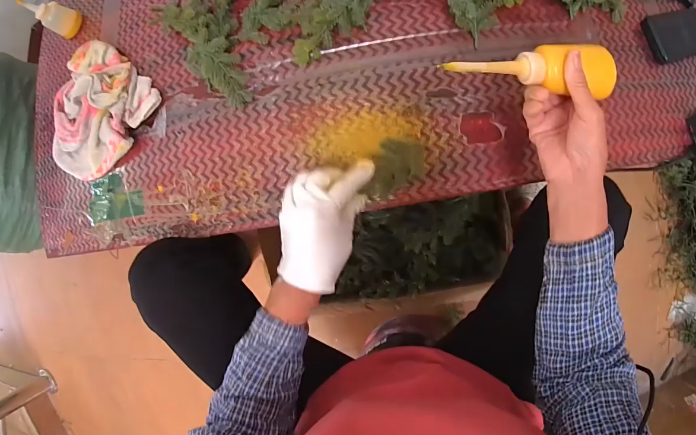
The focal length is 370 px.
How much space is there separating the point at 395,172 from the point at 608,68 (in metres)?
0.269

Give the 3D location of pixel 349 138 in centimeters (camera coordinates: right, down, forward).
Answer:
(0.1, -9.6, 44.0)

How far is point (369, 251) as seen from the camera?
64.4cm

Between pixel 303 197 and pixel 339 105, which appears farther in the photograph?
pixel 339 105

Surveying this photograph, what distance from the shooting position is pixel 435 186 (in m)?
0.430

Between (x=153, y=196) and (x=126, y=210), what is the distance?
66 mm

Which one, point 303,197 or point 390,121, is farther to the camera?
point 390,121

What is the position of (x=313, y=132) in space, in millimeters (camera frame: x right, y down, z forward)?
(-44, -105, 444)

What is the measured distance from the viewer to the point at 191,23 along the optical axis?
0.428 meters

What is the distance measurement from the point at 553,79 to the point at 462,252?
0.404 meters

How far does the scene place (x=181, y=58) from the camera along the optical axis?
46.5 cm

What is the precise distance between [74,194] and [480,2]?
71.8cm

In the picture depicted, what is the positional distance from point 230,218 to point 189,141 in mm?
126

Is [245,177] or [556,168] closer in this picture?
[556,168]

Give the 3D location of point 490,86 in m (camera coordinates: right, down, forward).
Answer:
(0.177, -0.163, 0.409)

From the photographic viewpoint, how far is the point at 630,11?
1.186 feet

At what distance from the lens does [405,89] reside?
424 mm

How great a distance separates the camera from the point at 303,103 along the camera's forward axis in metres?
0.442

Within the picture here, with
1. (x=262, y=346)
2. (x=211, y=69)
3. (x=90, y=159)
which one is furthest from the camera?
(x=90, y=159)

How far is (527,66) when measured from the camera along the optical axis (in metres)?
0.268

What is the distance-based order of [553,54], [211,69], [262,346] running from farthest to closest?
[211,69], [262,346], [553,54]

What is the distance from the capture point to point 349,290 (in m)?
0.654

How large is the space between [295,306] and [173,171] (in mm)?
278
